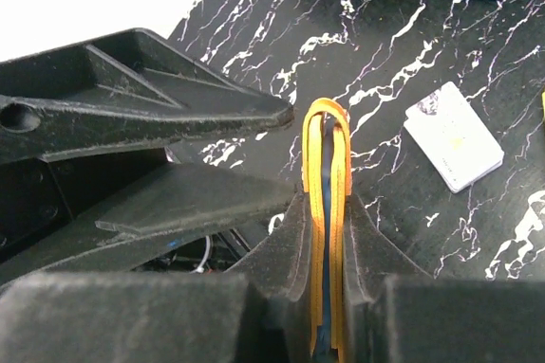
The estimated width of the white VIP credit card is 0.059 m.
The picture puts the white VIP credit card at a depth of 0.390 m.
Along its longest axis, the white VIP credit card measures 0.095 m.
